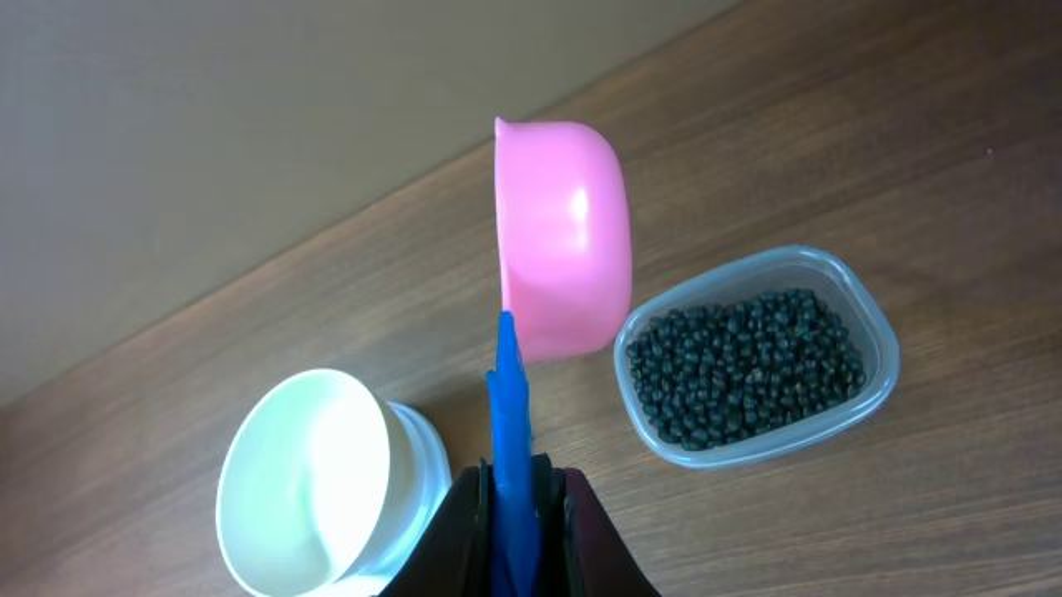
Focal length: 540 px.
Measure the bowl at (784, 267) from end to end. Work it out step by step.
Real size ≈ 16.3 cm
Edges: (624, 402), (884, 316)
Apparent size = √((884 − 624)² + (402 − 316)²) = 274 px
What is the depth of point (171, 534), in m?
0.573
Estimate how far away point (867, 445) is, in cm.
35.3
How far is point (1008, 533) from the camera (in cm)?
31.0
